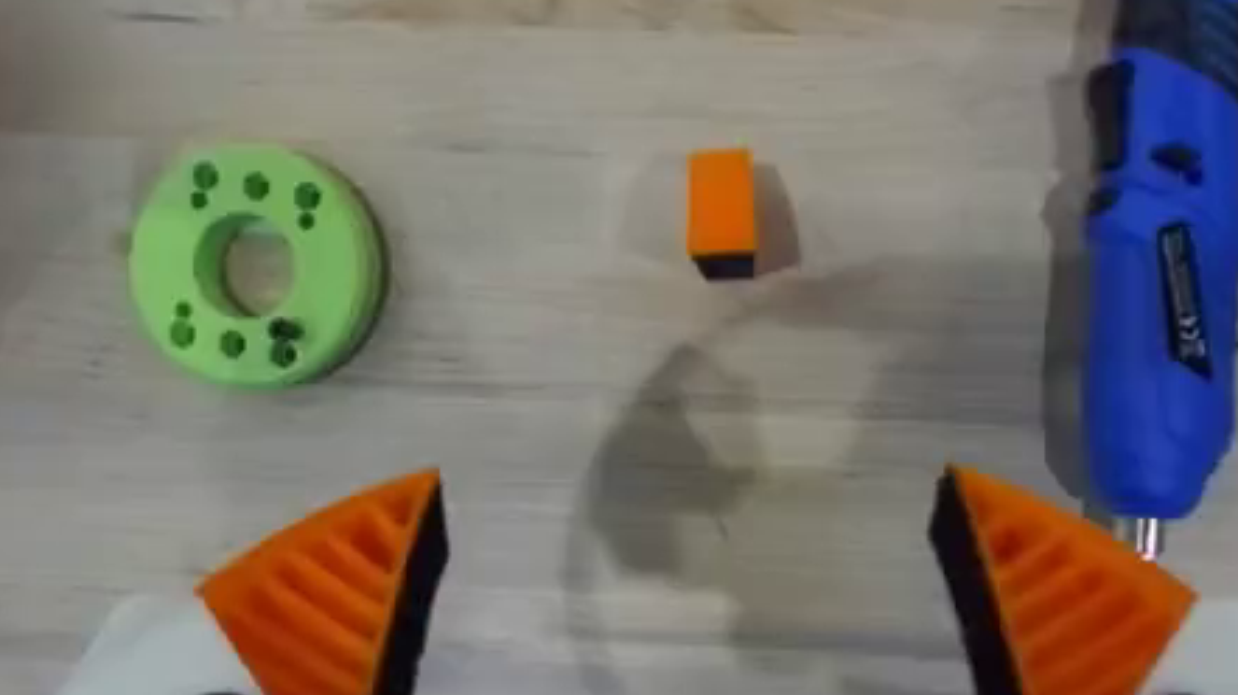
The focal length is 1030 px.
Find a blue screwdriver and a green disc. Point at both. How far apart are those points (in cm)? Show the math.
Blue screwdriver: pixel (1177, 82), depth ≈ 32.5 cm
Green disc: pixel (231, 186), depth ≈ 36.7 cm
Gap across the image ≈ 31.9 cm
Depth gap = 36.7 - 32.5 = 4.2 cm
Total distance = √(gap across the image² + depth gap²) = √(31.9² + 4.2²) = 32.2 cm
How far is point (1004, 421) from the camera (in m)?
0.373
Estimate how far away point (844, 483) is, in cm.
38.0
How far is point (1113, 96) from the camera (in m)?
0.336
